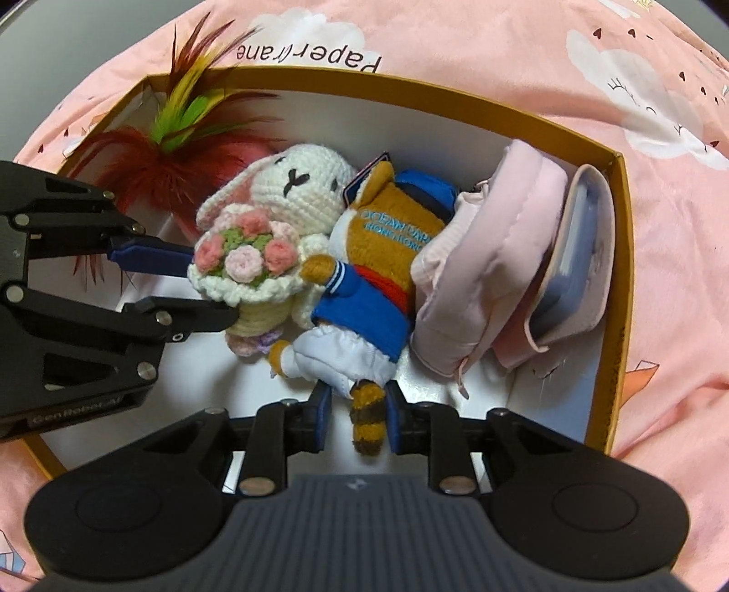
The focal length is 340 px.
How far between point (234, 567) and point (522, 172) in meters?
0.117

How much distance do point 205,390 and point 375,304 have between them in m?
0.126

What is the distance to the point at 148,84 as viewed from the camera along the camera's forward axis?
16.8 centimetres

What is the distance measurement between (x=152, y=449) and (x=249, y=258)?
0.095m

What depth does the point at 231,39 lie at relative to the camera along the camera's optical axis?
10.64 inches

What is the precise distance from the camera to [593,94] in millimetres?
204

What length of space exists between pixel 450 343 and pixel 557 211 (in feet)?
0.225

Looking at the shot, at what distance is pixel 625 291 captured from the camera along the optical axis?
87 millimetres

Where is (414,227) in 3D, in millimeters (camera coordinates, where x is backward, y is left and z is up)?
(-154, -23, 32)

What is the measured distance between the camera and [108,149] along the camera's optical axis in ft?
0.525

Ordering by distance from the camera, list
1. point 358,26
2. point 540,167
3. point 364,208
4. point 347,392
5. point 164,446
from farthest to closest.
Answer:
point 358,26 > point 364,208 > point 347,392 > point 540,167 > point 164,446

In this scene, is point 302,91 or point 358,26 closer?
point 302,91

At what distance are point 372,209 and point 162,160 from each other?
13.8cm

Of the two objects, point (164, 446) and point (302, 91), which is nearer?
point (164, 446)

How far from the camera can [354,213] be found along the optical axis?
0.158 meters

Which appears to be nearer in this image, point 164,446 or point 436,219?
point 164,446

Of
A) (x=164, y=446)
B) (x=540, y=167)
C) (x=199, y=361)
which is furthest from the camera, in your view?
(x=199, y=361)

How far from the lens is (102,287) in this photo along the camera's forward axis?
193mm

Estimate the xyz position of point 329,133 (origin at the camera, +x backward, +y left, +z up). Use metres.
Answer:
(-0.165, 0.018, 0.086)

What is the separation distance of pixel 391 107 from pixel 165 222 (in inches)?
7.89

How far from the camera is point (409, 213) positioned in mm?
156

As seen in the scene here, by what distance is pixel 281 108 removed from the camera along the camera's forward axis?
0.159 meters

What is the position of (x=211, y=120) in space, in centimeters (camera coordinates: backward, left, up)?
(-16.8, 9.0, 10.5)
